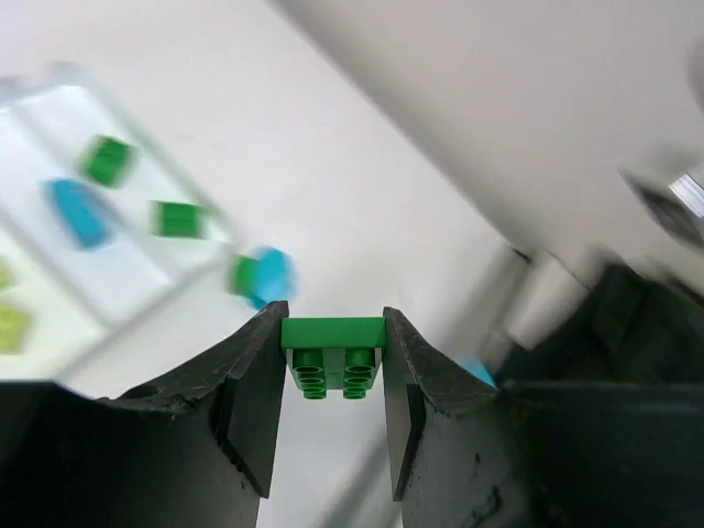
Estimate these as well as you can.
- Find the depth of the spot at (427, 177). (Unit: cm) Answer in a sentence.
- That's 64.7 centimeters.
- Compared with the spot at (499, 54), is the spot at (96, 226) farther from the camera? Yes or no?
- no
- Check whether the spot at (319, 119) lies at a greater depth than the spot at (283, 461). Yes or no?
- yes
